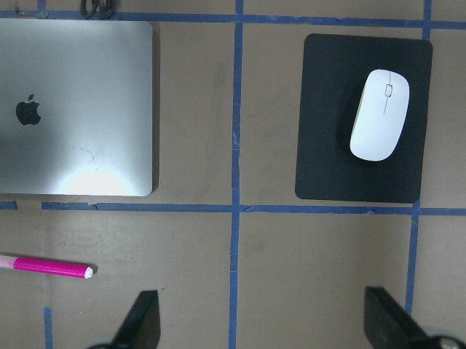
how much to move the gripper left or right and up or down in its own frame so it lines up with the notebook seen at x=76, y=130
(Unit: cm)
left by 21.0 centimetres, then up by 8.3 centimetres

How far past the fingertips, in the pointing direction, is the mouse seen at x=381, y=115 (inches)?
10.5 inches

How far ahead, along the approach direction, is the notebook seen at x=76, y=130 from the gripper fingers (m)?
0.273 metres

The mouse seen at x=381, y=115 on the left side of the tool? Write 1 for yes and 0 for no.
0

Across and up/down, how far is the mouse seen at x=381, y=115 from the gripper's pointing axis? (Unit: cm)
right by 16.6 centimetres, then up by 10.1 centimetres

